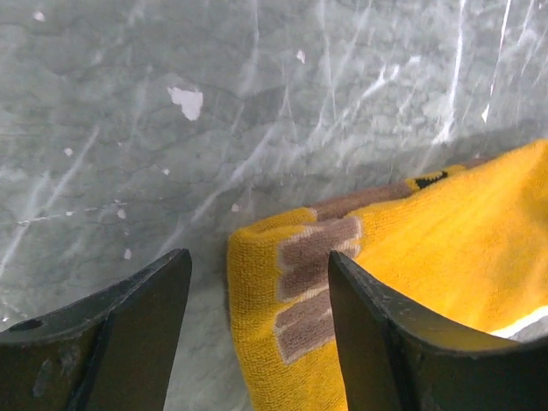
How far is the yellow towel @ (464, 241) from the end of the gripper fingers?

0.125 meters

